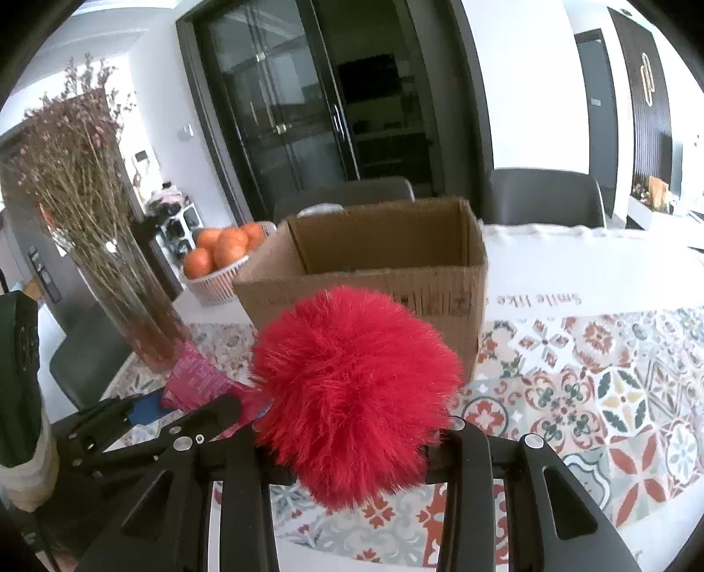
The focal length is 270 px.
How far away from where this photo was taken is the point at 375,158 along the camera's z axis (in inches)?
111.21

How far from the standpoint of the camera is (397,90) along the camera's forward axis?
2.193 metres

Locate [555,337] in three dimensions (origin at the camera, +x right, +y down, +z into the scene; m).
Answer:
(0.257, 0.044, 0.278)

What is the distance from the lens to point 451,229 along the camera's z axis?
0.306 m

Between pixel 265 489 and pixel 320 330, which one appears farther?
pixel 320 330

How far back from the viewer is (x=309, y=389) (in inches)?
2.79

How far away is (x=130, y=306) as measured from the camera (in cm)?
32.4

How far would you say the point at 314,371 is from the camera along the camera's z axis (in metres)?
0.074

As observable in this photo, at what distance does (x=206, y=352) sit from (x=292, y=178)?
4.546 feet

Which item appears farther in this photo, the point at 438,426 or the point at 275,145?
the point at 275,145

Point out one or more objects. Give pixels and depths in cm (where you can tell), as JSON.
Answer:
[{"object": "fluffy red pompom", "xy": [352, 387], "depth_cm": 7.1}, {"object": "box", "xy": [374, 264]}, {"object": "packet", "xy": [198, 383], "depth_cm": 14.1}]

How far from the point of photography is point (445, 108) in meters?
1.146

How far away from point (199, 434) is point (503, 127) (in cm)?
146.9

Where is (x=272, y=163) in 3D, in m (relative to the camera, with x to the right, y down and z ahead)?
(-0.512, -0.859, 1.452)

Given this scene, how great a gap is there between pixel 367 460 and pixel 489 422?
0.226 metres

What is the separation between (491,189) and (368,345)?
2.041ft

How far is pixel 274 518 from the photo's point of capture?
0.192 m

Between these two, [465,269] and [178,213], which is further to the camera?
[178,213]
